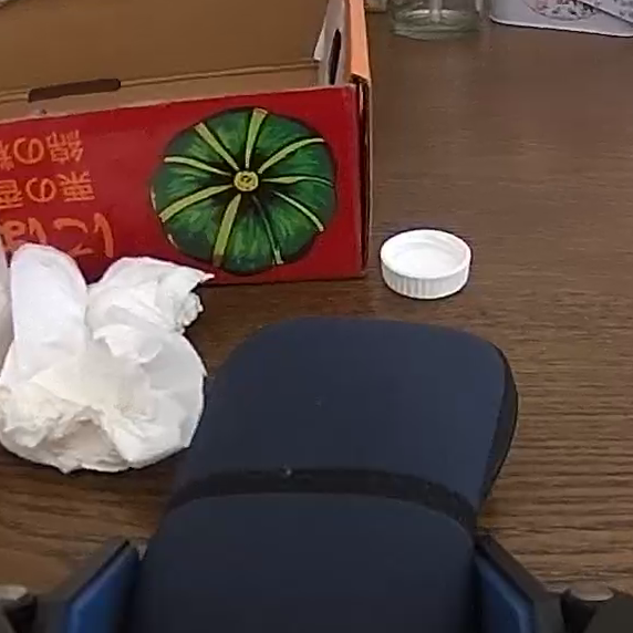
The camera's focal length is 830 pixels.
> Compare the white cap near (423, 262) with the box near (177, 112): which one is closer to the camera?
the box
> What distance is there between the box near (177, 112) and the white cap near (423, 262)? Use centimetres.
around 9.5 cm
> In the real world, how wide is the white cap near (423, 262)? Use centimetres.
around 3.0 cm
